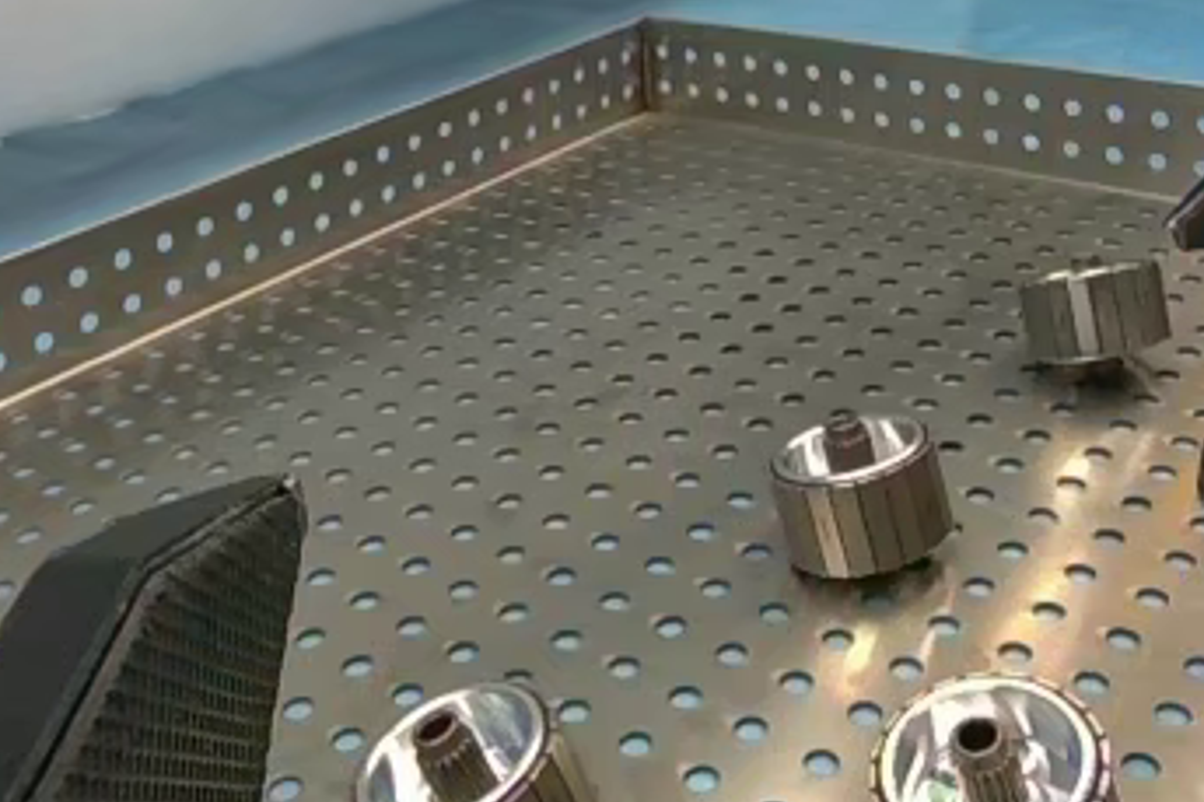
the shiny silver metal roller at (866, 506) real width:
3.7 cm
